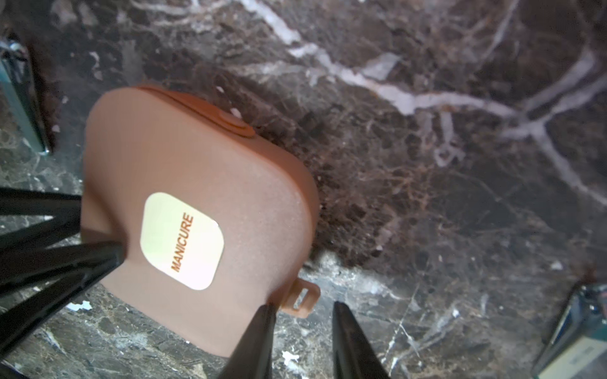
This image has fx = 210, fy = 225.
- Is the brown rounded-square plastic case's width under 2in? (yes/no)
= no
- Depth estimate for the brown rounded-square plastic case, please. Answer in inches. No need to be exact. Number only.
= 3
